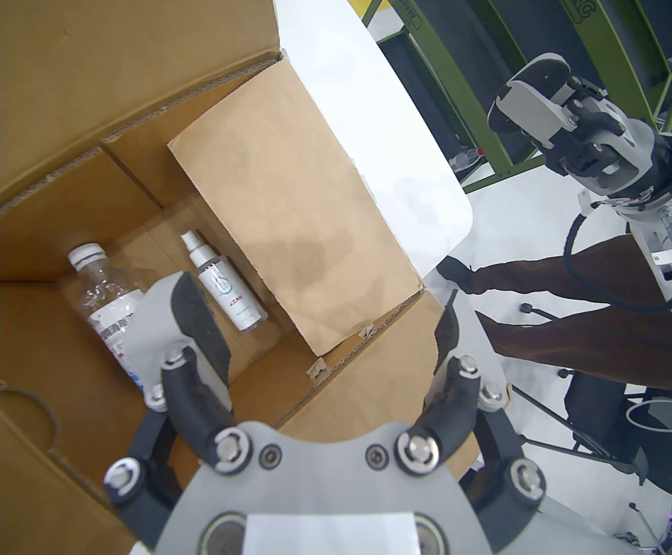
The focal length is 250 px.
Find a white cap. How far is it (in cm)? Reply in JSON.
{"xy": [87, 256], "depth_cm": 24.0}
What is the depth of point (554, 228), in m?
1.481
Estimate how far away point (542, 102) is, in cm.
15.8
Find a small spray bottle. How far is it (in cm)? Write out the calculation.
Pixel: (227, 294)
Endpoints: (185, 233), (256, 325)
Apparent span = √((256 - 185)² + (325 - 233)²) = 116 px
Physical span ≈ 13.6 cm
Depth = focal length × physical span / apparent span = 250 × 13.6 / 116 = 29.3 cm
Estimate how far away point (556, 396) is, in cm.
148.9
